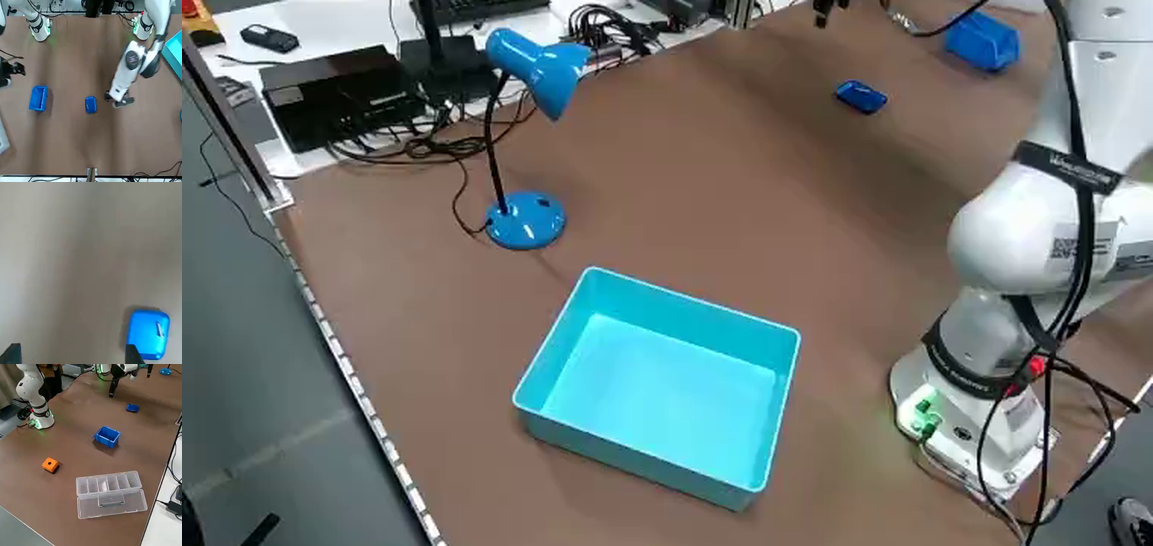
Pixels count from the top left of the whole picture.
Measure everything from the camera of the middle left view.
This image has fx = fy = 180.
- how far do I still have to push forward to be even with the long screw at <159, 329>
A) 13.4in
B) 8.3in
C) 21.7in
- B
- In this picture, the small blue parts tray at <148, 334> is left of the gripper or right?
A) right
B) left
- A
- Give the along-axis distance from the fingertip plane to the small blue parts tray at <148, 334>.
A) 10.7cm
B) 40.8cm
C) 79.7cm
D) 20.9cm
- D
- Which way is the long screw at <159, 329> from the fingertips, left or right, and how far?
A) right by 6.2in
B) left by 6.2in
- A
